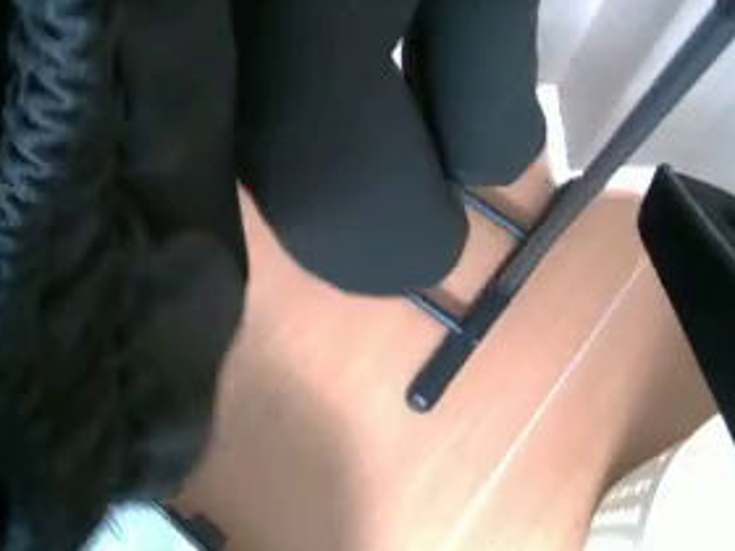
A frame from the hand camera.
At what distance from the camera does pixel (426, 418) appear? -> Close to 1207 millimetres.
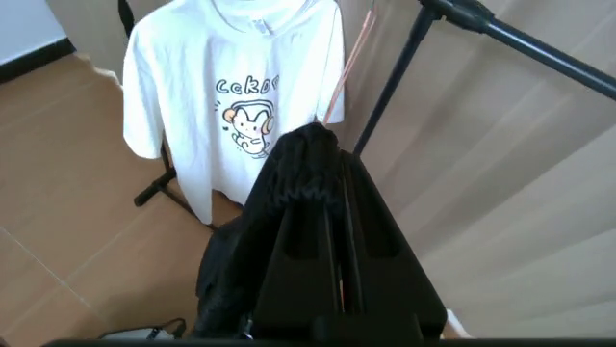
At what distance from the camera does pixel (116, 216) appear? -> Close to 1385 millimetres.
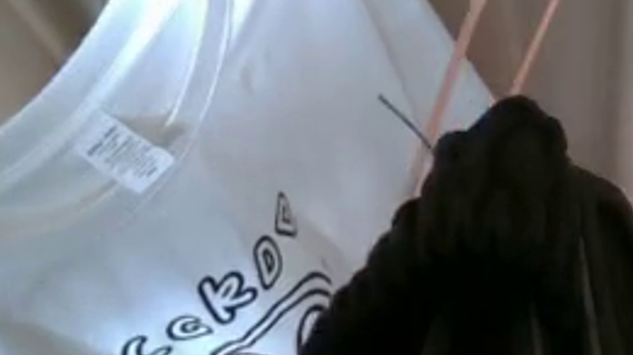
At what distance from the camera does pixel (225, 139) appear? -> Close to 497 millimetres.
